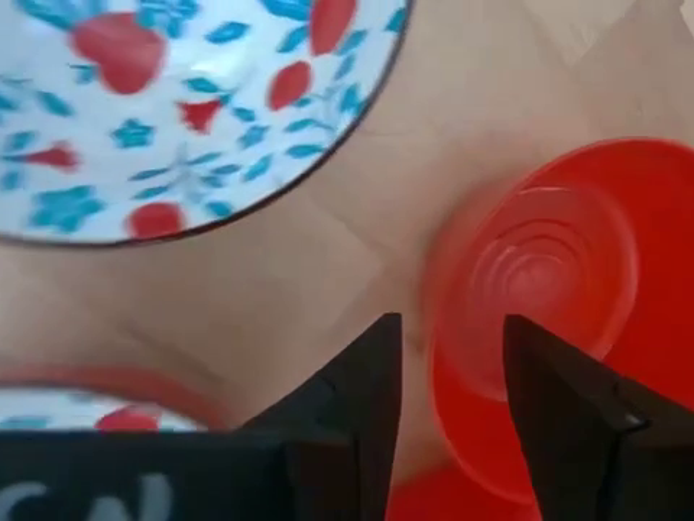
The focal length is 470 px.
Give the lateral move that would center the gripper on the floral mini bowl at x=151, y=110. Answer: 7.7 cm to the left
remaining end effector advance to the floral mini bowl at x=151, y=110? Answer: 2.6 cm
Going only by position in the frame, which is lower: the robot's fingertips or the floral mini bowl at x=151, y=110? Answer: the robot's fingertips
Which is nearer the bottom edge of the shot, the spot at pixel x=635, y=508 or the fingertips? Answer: the spot at pixel x=635, y=508
